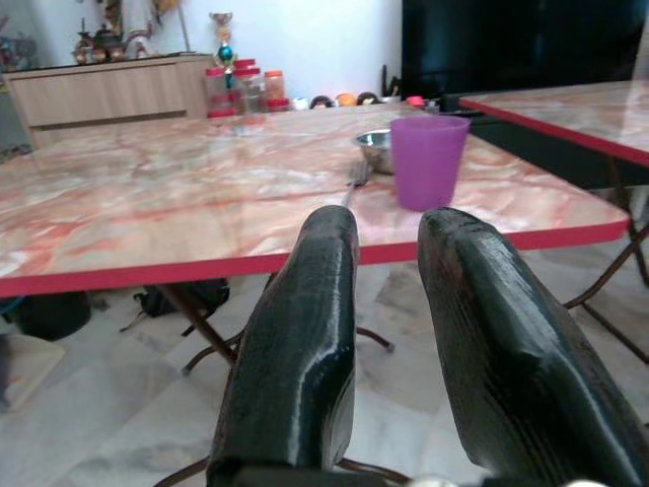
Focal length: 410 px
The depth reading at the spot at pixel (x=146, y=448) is 103 centimeters.
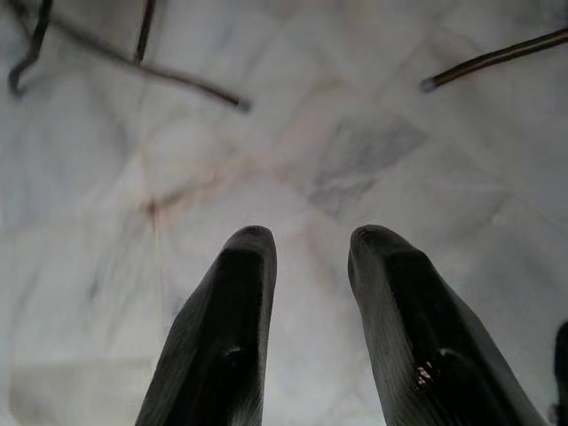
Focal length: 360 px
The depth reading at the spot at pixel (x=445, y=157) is 78 centimeters.
